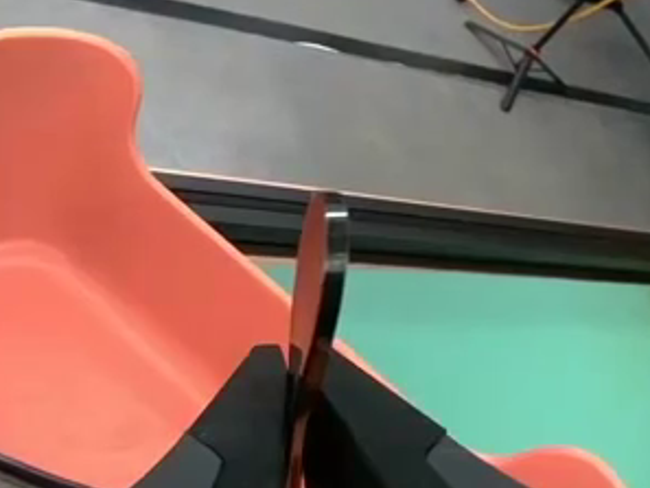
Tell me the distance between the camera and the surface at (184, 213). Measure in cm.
19.9 cm.
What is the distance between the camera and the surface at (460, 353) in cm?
29.6 cm or so.
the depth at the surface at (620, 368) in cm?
Estimated at 34.2 cm.
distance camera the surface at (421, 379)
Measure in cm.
Its depth is about 27.7 cm.
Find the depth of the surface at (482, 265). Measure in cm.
Its depth is about 33.1 cm.
